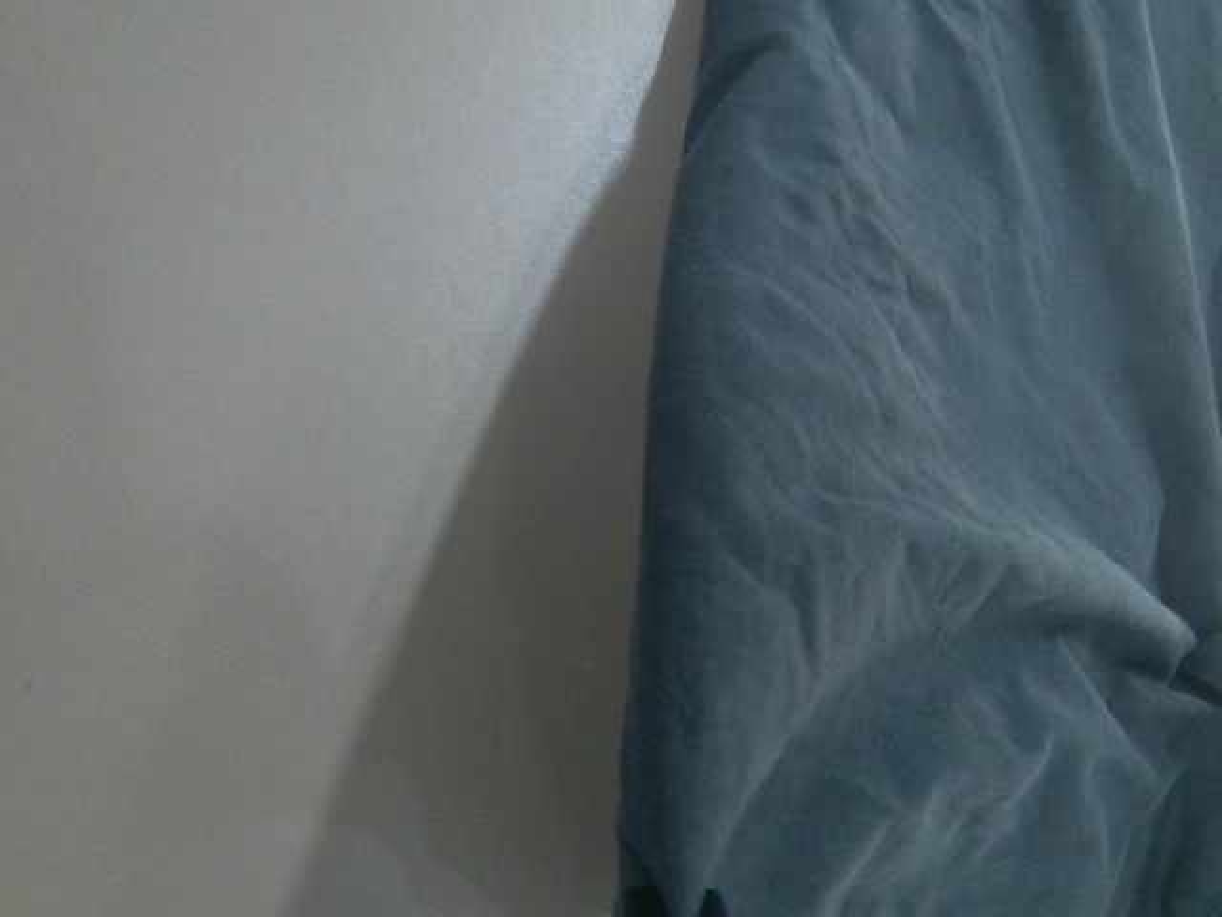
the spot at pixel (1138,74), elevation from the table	40 mm
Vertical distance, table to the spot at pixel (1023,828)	25 mm
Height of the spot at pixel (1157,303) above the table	33 mm
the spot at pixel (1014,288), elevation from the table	26 mm
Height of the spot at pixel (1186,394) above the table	34 mm
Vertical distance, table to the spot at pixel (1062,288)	26 mm
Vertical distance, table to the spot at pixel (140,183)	0 mm
